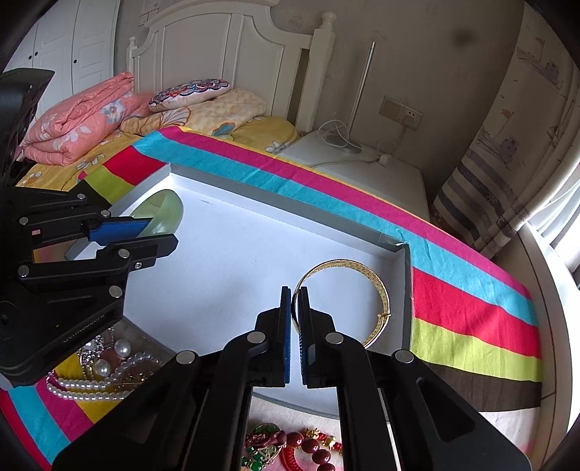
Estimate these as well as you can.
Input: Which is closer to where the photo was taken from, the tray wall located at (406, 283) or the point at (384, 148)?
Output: tray wall located at (406, 283)
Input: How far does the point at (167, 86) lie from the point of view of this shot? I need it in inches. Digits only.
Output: 39.3
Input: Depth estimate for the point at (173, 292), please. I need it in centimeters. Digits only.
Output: 16.1
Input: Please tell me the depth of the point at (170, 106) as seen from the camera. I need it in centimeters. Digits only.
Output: 66.0
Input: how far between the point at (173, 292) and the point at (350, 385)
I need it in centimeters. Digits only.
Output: 15.8
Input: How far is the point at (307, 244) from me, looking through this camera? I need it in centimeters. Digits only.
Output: 22.2
